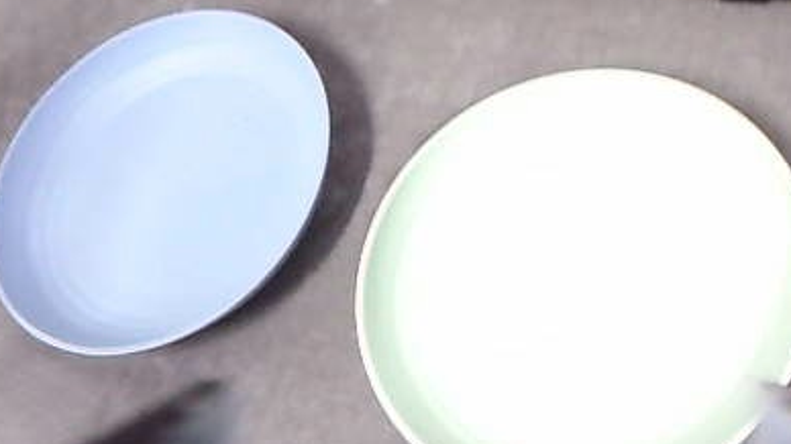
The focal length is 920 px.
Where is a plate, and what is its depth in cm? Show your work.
Pixel: (590, 267)
Endpoints: (434, 136), (739, 441)
Span in pixels = √((739 - 434)² + (441 - 136)²) = 431 px
Actual span ≈ 20.1 cm
Depth = focal length × actual span / span in pixels = 920 × 20.1 / 431 = 42.9 cm
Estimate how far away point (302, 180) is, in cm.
48.0
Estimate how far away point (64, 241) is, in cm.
49.9
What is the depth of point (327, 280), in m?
0.454
